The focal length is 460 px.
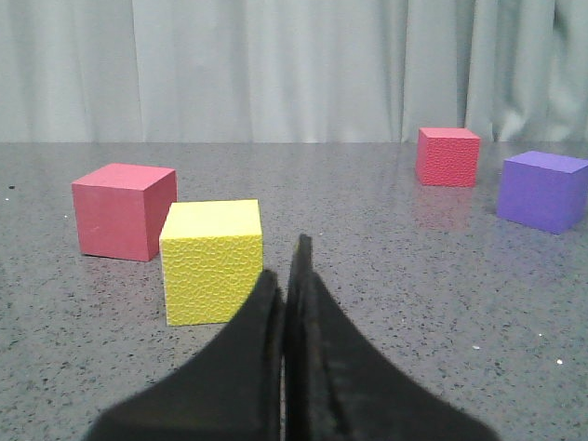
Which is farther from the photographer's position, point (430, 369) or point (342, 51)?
point (342, 51)

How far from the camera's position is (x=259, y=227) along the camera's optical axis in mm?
280

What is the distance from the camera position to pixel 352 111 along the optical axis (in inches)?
30.27

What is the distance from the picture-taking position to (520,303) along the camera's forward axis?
31.5 centimetres

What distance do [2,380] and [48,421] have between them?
0.153 ft

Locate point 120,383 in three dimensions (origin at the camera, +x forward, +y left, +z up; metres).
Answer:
(0.243, 0.090, -0.084)

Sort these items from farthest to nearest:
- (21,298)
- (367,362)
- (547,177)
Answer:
(547,177) > (21,298) > (367,362)

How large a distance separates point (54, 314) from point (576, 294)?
0.355 meters

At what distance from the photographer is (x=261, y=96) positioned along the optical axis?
2.483 feet

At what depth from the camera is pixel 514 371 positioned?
25.2 cm

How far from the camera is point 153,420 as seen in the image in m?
0.054

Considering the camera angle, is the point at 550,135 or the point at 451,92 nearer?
the point at 451,92

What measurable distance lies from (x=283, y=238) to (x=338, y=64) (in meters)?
0.430

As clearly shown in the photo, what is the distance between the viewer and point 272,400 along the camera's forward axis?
7.3 cm

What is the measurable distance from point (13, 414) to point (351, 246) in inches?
10.38

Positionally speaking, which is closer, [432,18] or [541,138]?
[432,18]

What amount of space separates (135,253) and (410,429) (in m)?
0.342

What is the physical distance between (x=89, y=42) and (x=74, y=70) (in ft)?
0.173

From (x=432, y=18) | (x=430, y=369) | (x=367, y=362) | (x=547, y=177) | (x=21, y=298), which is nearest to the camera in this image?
(x=367, y=362)

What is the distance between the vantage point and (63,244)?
1.311ft

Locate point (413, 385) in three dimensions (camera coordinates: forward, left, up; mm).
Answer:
(68, -17, -24)

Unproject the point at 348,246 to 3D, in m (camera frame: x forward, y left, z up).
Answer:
(0.399, -0.047, -0.022)

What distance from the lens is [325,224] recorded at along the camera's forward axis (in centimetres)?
44.3
